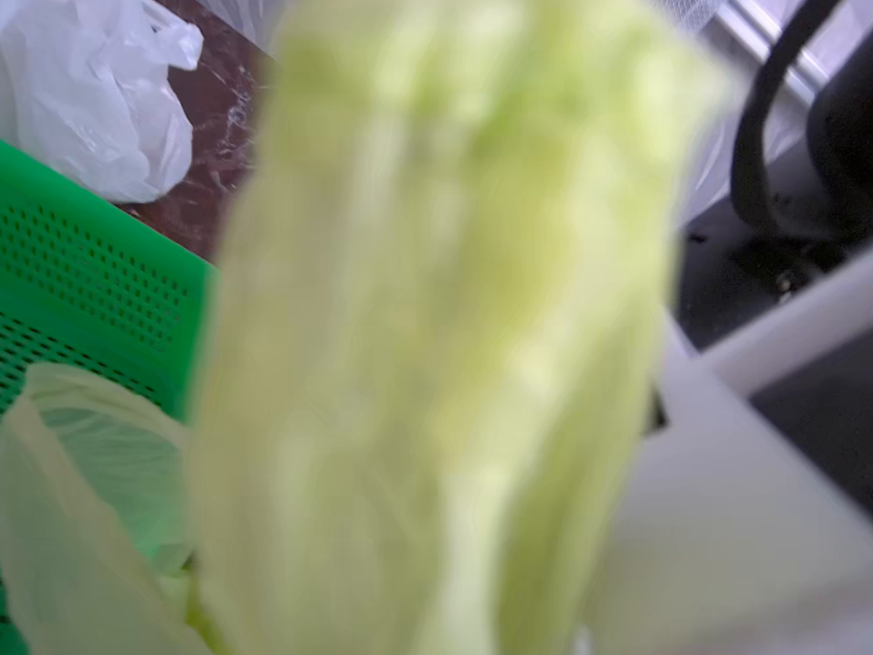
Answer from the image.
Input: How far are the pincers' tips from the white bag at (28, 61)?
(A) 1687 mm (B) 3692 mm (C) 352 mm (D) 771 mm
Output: C
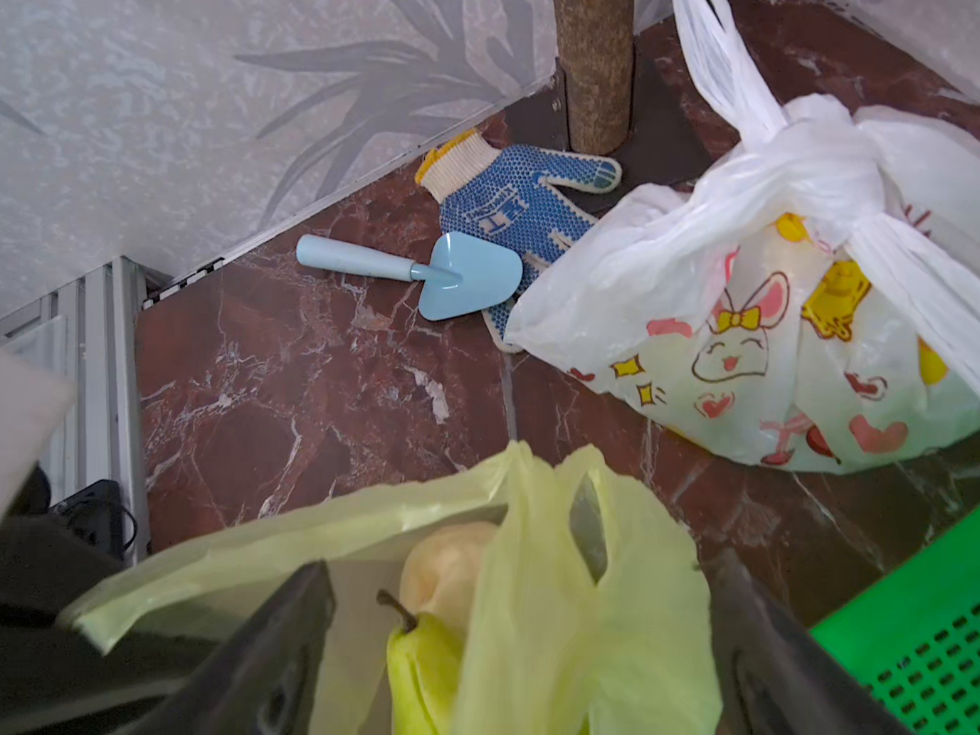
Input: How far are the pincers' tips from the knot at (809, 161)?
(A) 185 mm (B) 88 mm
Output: A
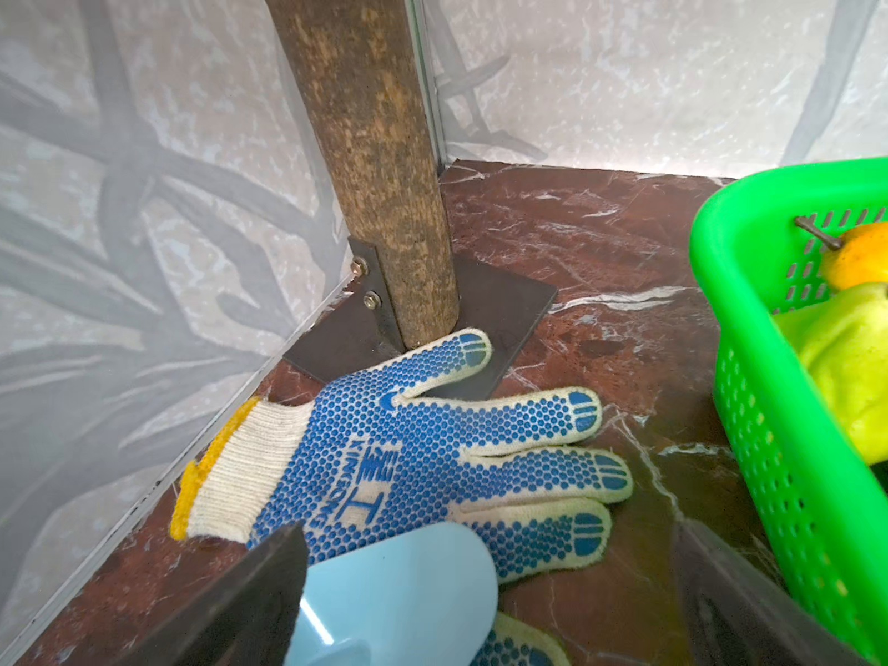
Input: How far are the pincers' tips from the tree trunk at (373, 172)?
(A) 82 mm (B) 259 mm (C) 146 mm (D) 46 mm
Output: C
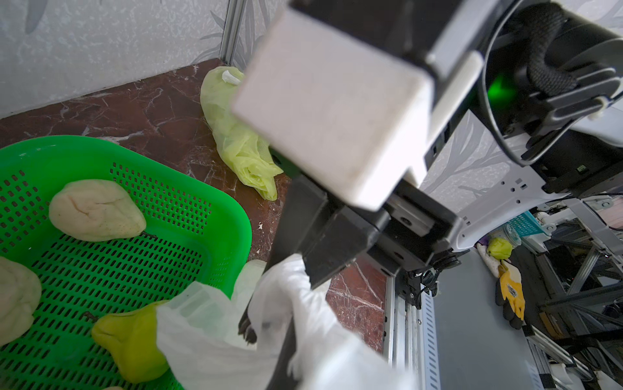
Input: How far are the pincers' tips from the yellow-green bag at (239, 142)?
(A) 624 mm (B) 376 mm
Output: B
